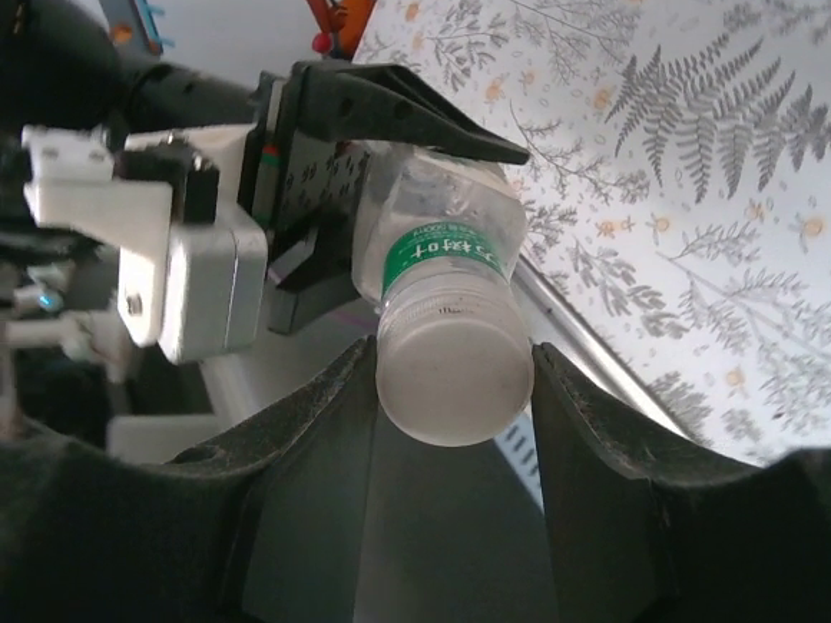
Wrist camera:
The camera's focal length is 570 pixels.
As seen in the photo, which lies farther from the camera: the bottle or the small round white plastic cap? bottle
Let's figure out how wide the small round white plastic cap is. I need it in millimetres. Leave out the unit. 37
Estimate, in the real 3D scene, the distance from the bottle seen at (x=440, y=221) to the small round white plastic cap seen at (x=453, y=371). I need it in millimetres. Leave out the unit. 73
